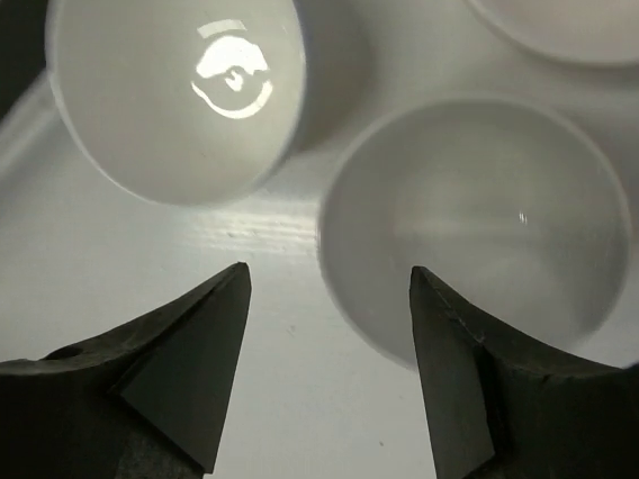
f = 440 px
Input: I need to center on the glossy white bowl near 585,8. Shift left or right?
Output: right
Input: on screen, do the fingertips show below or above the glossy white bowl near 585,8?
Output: below
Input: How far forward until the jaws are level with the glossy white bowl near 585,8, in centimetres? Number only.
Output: 10.7
